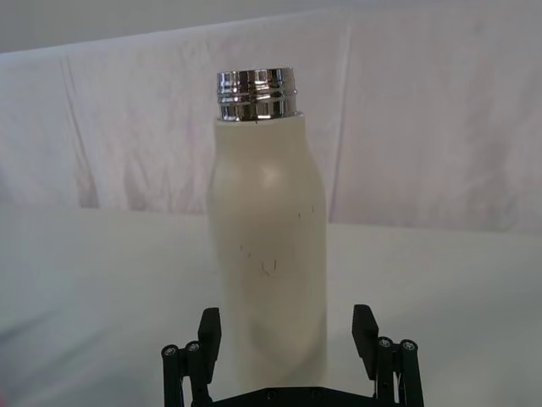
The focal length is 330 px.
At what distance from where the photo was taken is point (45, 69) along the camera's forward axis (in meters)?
0.650

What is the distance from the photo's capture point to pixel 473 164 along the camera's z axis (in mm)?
484

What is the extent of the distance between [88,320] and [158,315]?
0.247ft

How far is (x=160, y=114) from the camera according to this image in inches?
23.97

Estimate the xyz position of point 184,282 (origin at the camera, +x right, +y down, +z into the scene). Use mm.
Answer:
(-107, 89, 399)

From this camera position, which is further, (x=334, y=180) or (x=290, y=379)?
(x=334, y=180)

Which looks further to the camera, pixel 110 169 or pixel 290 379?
pixel 110 169

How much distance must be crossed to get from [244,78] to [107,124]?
61.4 centimetres

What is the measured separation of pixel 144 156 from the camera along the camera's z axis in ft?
2.148

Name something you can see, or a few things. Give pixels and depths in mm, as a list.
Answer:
- thermos (269,246): 154 mm

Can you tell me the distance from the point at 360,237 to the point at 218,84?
1.216 ft

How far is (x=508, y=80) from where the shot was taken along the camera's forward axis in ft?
1.428

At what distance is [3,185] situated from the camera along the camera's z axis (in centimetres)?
81.0

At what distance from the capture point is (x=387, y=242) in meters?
0.454

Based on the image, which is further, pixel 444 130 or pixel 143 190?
pixel 143 190

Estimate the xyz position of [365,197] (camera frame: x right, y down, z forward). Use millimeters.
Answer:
(151, -18, 551)

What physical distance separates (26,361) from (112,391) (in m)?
0.102

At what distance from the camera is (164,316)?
0.344 meters
